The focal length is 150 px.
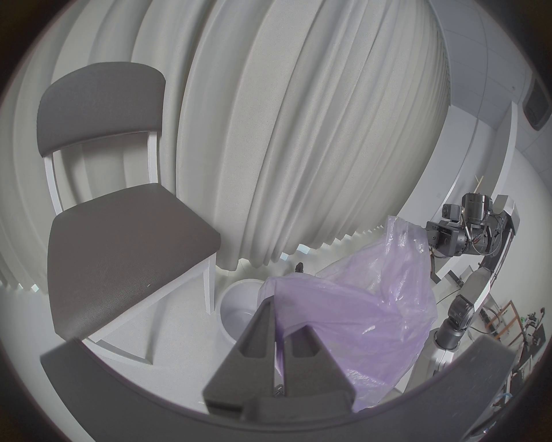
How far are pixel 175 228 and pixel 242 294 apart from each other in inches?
13.48

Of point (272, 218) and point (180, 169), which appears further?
point (272, 218)

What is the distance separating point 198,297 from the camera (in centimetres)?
57.9

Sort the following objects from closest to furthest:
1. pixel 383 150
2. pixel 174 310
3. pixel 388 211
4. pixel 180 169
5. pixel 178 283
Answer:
pixel 178 283, pixel 180 169, pixel 174 310, pixel 383 150, pixel 388 211

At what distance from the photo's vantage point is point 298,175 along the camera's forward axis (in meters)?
0.54

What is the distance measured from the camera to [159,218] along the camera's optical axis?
0.29 metres

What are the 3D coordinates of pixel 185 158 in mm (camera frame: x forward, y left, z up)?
(339, 235, 167)

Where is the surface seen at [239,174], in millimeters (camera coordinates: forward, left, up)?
(474, 118, 158)

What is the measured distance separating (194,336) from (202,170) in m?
0.60

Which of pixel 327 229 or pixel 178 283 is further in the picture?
pixel 327 229

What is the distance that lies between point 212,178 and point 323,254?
0.97 metres

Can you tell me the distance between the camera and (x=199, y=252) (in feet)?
0.90

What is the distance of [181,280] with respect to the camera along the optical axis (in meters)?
0.28

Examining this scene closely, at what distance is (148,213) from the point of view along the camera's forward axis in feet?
0.96

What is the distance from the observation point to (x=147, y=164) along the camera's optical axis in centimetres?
40.8

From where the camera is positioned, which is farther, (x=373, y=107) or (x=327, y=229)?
(x=327, y=229)

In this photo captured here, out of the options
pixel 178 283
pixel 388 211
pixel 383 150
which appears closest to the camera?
pixel 178 283

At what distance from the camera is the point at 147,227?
0.859 ft

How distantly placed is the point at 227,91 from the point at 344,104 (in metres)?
0.41

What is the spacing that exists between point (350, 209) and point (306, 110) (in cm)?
82.3

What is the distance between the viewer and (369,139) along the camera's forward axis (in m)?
0.67

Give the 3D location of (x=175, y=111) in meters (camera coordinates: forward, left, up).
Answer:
(0.299, 0.272, 0.301)

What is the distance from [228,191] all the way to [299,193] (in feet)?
1.01
